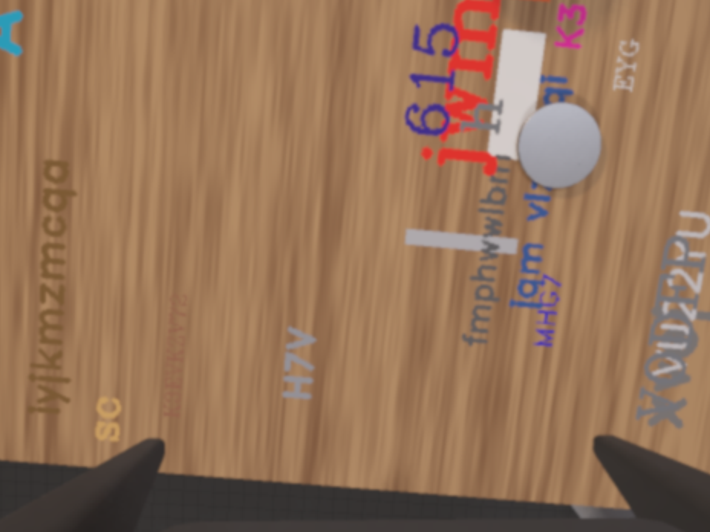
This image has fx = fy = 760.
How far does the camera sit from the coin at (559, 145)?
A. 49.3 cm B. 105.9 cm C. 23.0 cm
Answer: C
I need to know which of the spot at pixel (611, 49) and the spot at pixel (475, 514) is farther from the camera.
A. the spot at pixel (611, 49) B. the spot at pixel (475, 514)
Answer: B
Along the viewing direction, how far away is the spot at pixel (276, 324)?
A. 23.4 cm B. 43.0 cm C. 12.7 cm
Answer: A
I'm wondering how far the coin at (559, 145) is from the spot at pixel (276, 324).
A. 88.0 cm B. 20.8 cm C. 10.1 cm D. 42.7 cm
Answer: C
